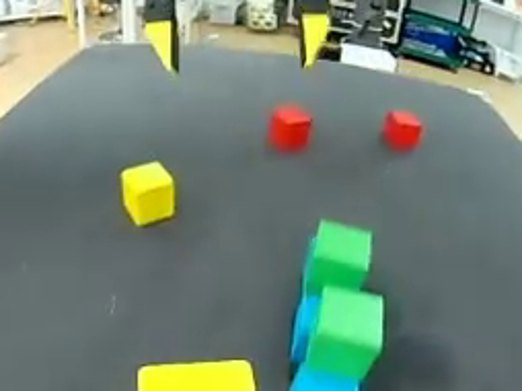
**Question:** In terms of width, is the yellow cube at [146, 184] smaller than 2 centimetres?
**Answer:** No

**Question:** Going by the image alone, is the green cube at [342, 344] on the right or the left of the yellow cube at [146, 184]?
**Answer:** Right

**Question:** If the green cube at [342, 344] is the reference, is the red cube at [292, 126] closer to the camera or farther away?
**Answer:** Farther

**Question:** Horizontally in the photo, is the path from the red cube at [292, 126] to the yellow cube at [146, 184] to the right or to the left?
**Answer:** Left

